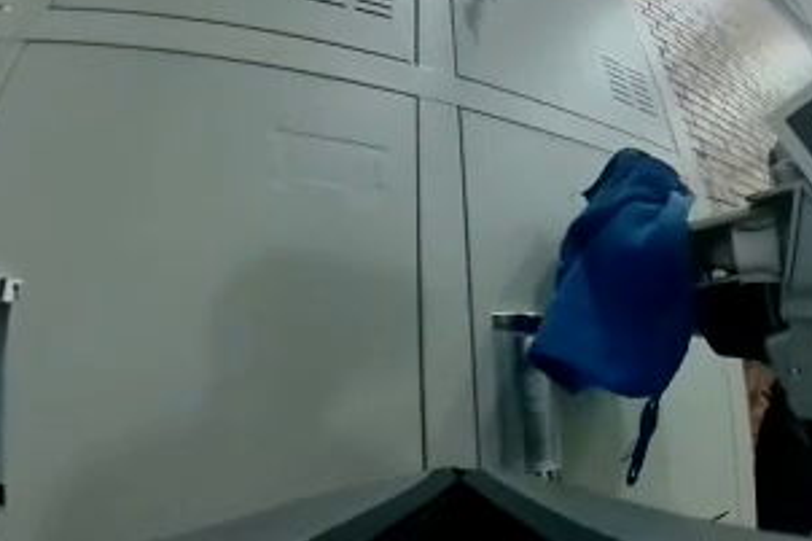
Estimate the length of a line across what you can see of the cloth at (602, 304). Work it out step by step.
Actual span ≈ 7.4 cm
Endpoints: (553, 286), (689, 337)
Span in the image = sqrt((689 - 553)^2 + (337 - 286)^2) = 145 px
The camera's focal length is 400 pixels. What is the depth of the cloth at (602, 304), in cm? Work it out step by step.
Distance from the camera = focal length * actual span / span in the image = 400 * 7.4 / 145 = 20.4 cm
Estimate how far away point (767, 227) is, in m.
0.156
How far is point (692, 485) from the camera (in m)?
0.275
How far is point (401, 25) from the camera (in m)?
0.280
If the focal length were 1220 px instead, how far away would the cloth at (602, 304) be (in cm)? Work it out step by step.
Distance from the camera = focal length * actual span / span in the image = 1220 * 7.4 / 145 = 62.3 cm
